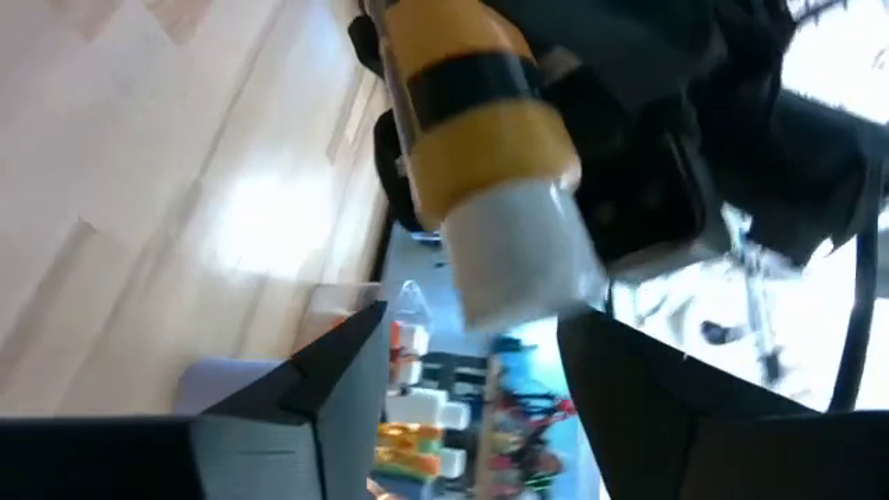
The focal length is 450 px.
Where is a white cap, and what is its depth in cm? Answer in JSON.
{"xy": [529, 272], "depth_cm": 7.7}
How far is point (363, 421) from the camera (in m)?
0.081
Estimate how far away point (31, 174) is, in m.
0.211
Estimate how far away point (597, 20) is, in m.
0.112
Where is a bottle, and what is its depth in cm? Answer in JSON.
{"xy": [482, 134], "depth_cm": 8.1}
